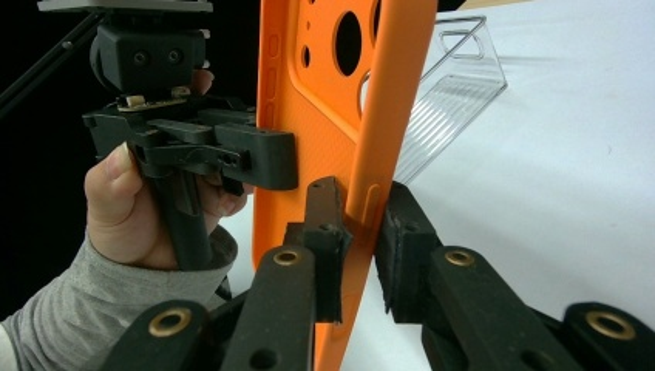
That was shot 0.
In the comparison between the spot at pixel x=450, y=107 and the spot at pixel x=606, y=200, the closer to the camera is the spot at pixel x=606, y=200.
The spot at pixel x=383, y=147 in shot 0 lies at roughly 7.8 cm from the camera.
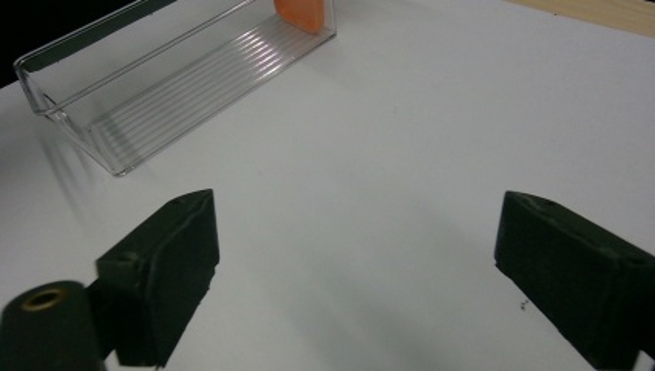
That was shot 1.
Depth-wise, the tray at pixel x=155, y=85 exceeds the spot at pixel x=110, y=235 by 9.8 cm.
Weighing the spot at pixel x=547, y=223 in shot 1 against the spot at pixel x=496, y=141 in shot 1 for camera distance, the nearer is the spot at pixel x=547, y=223 in shot 1.
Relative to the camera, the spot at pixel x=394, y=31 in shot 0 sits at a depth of 6.7 cm.
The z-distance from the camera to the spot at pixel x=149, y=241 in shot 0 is 22.4 cm.
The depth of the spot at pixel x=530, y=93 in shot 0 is 30.0 cm.
